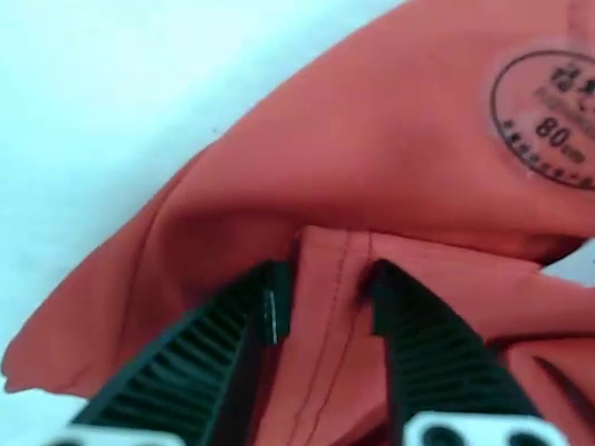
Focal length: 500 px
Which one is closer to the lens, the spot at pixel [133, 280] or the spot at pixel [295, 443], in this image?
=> The spot at pixel [133, 280].
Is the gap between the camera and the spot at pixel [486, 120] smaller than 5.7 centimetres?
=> No.
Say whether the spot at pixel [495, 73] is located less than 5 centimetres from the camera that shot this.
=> No.
